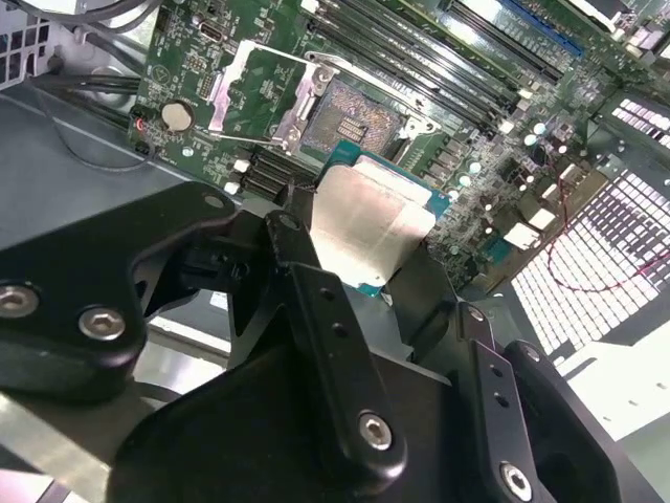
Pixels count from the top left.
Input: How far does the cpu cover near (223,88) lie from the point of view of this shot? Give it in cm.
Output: 23.8 cm
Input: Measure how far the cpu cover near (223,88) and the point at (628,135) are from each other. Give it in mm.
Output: 255 mm
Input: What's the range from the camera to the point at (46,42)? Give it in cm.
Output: 27.2 cm
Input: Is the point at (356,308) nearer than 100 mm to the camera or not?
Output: no
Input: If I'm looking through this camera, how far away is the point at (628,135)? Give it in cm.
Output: 26.3 cm
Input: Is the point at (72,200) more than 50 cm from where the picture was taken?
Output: no
